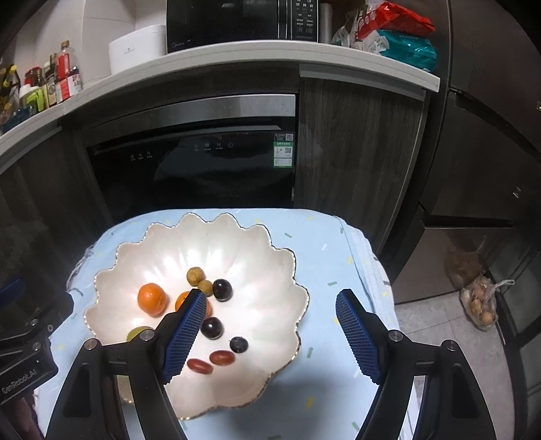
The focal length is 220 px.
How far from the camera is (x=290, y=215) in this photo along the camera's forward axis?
16.43 inches

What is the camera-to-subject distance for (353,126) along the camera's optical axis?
42.8 centimetres

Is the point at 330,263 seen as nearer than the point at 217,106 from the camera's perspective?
Yes

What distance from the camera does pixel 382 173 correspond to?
50.0 cm

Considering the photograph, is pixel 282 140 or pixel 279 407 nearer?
pixel 279 407

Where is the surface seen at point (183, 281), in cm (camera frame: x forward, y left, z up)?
(29.6, 13.1, -9.0)

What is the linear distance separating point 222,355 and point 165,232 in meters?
0.202

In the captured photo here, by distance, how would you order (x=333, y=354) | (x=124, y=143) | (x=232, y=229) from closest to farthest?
1. (x=333, y=354)
2. (x=232, y=229)
3. (x=124, y=143)

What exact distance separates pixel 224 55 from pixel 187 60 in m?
0.074

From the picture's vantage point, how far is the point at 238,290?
28.7cm

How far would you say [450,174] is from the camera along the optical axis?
1.228 feet

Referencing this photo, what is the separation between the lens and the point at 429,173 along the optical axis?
428mm

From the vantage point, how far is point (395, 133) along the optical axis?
427 millimetres

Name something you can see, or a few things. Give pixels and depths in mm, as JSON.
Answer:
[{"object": "scalloped white bowl", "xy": [233, 236], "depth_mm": 315}, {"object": "mandarin", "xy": [152, 300], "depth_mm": 232}, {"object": "blueberry", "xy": [238, 345], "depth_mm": 213}]

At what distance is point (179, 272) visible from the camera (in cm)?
30.4

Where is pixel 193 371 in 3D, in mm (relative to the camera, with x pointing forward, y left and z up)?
(188, 88, -168)

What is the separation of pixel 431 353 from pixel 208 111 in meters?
0.491

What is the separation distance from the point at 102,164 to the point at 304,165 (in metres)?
0.552
